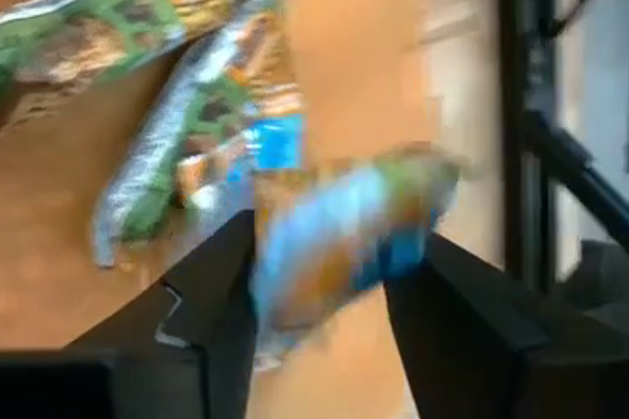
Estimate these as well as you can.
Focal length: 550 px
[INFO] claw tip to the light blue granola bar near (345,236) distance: 0.026 m
